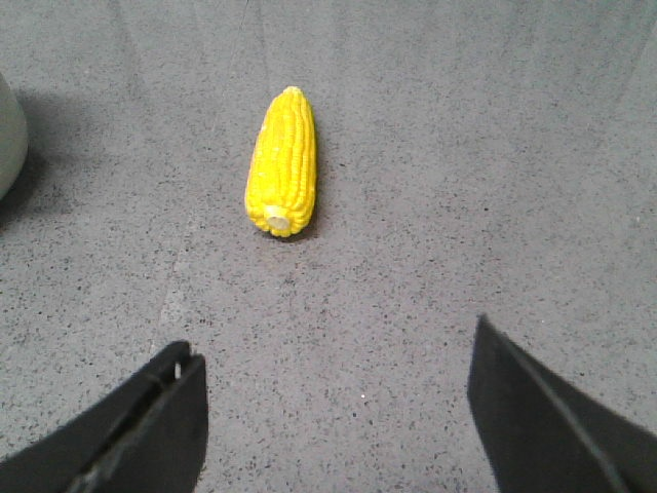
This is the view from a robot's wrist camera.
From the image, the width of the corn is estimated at 0.049 meters.
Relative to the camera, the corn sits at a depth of 0.356 meters.
